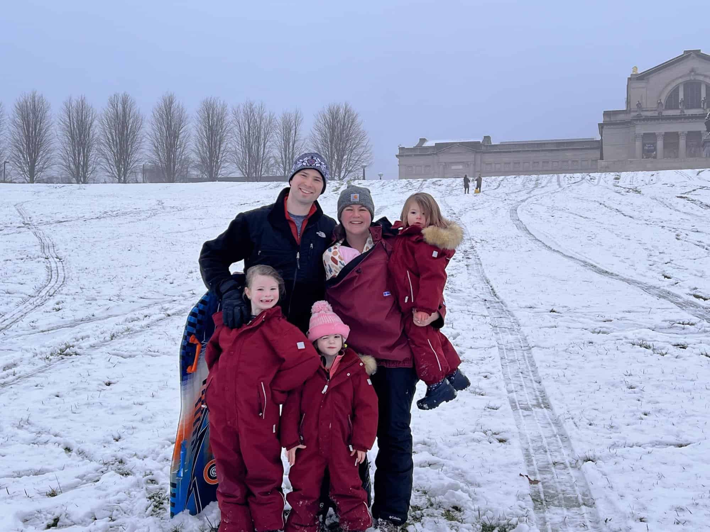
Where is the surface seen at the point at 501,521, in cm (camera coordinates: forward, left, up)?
(361, -106, -186)

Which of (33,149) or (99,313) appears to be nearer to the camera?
(99,313)

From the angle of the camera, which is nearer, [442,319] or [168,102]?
[442,319]

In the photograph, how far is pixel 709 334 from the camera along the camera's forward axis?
7855 mm

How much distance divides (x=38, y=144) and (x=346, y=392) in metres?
61.9

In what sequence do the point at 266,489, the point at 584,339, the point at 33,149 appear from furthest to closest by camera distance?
the point at 33,149 > the point at 584,339 > the point at 266,489

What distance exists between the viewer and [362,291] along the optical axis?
3.46 metres

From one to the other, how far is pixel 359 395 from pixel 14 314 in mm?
9395

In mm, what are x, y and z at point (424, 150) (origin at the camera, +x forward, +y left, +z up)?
(64562, -9039, 14972)

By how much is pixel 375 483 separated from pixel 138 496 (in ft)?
6.16

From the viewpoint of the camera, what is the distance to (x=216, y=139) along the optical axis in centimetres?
5812

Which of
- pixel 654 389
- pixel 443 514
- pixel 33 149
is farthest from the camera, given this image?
pixel 33 149

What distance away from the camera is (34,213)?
77.8 ft

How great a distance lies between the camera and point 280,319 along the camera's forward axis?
128 inches

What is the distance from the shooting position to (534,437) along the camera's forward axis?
4.90 meters

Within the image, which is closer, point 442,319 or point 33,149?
point 442,319

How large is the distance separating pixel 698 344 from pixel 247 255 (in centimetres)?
702

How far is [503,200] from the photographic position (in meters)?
28.5

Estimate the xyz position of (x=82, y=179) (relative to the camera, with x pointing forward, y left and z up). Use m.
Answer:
(56.12, 30.65, 9.70)

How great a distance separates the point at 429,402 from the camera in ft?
11.4

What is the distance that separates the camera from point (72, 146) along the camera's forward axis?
182 ft

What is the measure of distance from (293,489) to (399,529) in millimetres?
845

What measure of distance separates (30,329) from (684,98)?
66534 millimetres
